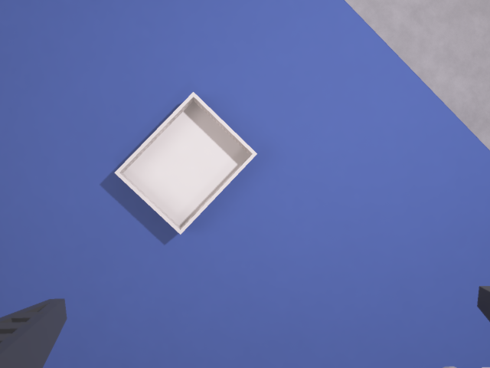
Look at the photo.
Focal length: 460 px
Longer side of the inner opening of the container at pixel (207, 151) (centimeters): 10.4
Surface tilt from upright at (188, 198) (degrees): 90
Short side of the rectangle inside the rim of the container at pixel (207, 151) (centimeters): 8.1
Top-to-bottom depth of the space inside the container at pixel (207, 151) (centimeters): 2.5
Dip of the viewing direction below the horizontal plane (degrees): 83
